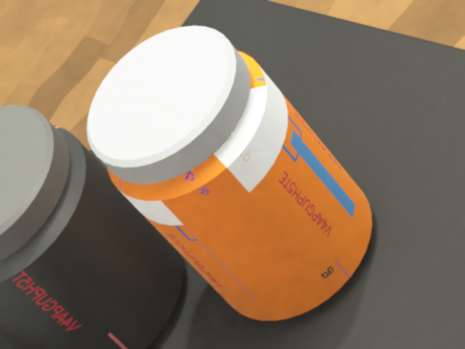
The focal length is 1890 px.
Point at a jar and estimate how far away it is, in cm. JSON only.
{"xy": [229, 173], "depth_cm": 69.6}
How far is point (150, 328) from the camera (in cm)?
78.5
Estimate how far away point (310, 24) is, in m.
0.86
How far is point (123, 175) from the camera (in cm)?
70.2
